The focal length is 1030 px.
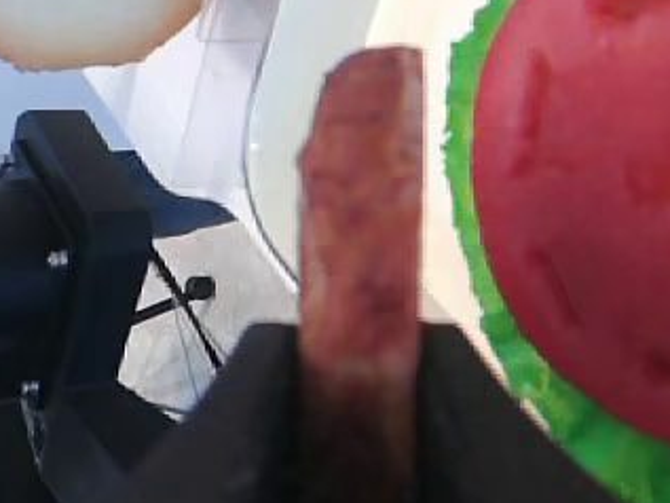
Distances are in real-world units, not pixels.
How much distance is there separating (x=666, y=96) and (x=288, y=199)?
138 millimetres

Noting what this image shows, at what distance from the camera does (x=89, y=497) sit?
1.375 feet

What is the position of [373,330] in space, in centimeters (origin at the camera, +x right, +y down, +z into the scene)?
(0.4, 0.8, 10.4)

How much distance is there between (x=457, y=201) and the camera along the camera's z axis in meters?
0.208

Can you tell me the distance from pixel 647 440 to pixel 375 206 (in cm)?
9.3

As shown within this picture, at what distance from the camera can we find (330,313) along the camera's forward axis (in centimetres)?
10.5

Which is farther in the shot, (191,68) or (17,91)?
(17,91)

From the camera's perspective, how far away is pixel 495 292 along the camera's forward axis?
20.1 cm

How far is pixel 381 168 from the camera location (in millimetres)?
107

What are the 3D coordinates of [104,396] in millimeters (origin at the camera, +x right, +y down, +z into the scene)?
(-97, 61, 443)

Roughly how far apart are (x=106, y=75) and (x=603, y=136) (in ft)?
0.955

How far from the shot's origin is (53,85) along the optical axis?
100.9 centimetres

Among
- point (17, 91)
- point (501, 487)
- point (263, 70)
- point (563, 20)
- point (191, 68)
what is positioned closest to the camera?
point (501, 487)

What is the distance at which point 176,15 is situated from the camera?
305 millimetres

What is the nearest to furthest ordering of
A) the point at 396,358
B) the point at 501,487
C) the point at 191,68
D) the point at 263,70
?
the point at 501,487 → the point at 396,358 → the point at 263,70 → the point at 191,68

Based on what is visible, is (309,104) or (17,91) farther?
(17,91)

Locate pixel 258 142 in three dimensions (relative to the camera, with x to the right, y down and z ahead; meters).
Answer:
(-0.021, -0.029, 0.278)

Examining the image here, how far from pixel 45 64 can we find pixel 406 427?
0.722 ft

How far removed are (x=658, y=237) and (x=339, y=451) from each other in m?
0.079

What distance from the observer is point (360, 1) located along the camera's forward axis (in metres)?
0.261

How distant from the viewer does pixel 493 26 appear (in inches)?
7.56

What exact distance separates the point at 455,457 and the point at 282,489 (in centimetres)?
2.0

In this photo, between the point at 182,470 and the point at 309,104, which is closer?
the point at 182,470
